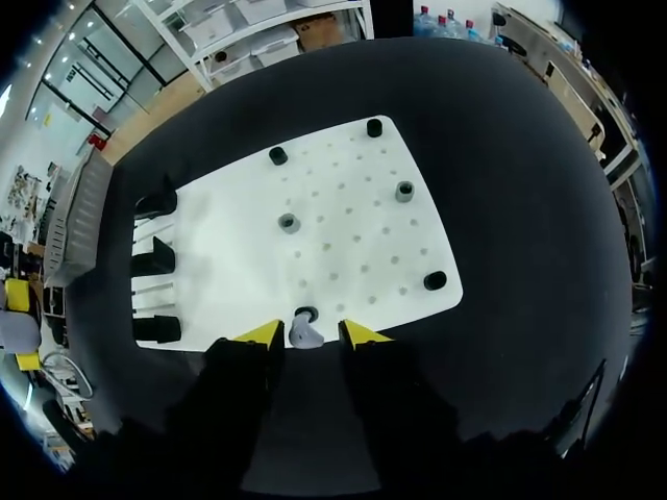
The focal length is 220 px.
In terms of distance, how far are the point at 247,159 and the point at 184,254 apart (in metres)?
0.100

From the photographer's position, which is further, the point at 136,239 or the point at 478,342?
the point at 136,239

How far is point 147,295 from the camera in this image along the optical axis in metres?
0.167

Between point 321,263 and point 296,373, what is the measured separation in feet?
0.257

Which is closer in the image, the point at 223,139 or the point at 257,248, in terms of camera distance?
the point at 257,248

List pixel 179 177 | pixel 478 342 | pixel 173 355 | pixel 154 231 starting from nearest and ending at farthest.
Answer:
pixel 478 342, pixel 173 355, pixel 154 231, pixel 179 177

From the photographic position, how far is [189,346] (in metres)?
0.146

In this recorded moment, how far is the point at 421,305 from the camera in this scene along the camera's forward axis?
121mm

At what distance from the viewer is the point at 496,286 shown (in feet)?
0.376

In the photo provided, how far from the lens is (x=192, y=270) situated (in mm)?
161

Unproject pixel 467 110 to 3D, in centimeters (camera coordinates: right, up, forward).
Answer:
(14.5, 13.1, 15.2)

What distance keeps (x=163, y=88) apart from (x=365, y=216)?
149.41 inches

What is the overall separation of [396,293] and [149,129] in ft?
9.360

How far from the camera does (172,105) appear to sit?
1700 millimetres

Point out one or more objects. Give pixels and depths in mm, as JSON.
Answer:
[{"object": "lavender-grey earbud", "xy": [302, 329], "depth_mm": 94}]

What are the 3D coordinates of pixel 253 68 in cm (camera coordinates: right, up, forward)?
(-44.0, 116.0, 106.7)

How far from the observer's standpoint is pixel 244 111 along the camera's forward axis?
20.9 cm

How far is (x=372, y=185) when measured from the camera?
5.79 inches
